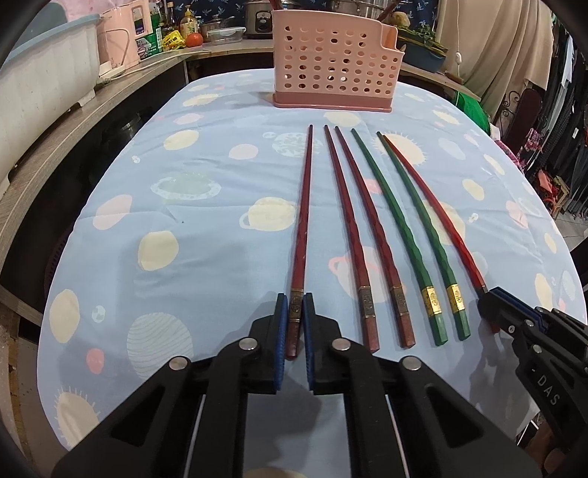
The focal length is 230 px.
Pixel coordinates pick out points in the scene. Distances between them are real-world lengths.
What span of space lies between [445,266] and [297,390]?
0.426ft

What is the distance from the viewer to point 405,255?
14.8cm

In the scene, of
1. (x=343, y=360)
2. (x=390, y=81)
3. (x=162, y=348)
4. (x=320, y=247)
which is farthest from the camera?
(x=390, y=81)

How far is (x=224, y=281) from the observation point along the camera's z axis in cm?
13.4

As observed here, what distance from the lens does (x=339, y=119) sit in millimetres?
259

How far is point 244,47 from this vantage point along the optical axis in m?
0.513

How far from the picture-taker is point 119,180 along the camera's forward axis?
0.620 ft

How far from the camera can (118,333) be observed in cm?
10.7

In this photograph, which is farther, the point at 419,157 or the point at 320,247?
the point at 419,157

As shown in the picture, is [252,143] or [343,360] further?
[252,143]

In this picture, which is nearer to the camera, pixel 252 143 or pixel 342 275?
pixel 342 275

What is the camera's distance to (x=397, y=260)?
0.146 metres

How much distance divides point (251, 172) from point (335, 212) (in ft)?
0.268

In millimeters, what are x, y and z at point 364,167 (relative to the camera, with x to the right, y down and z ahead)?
(67, -69, 204)

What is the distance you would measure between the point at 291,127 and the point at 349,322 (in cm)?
21.7

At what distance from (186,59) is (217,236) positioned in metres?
0.698

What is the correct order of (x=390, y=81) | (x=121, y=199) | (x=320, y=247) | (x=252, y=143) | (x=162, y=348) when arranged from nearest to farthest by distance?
1. (x=162, y=348)
2. (x=320, y=247)
3. (x=121, y=199)
4. (x=252, y=143)
5. (x=390, y=81)

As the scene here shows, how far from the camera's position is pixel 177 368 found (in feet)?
0.200

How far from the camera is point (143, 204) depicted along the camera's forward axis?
16.9 cm

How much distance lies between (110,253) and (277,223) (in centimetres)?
13.8

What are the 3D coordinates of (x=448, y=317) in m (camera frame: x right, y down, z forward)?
(0.104, 0.052, 0.121)

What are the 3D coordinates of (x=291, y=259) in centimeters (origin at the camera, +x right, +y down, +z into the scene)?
(-0.2, 1.3, 14.4)

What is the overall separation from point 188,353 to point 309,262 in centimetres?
9.2
